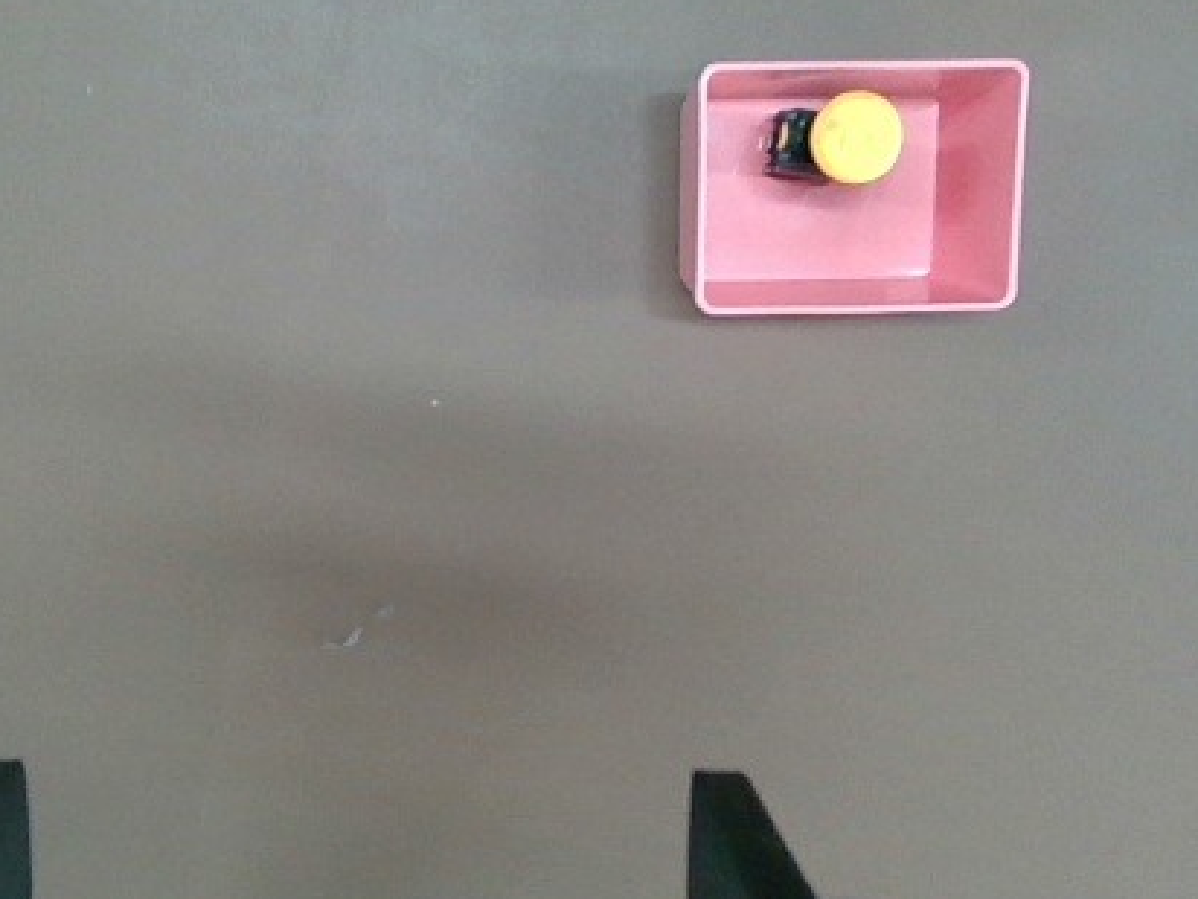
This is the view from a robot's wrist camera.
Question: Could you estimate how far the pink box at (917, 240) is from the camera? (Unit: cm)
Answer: Around 56.4 cm

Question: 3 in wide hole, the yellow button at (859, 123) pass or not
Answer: Yep

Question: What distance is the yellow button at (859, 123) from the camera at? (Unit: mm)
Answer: Around 477 mm

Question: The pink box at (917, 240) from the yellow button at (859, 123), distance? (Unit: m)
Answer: Around 0.113 m

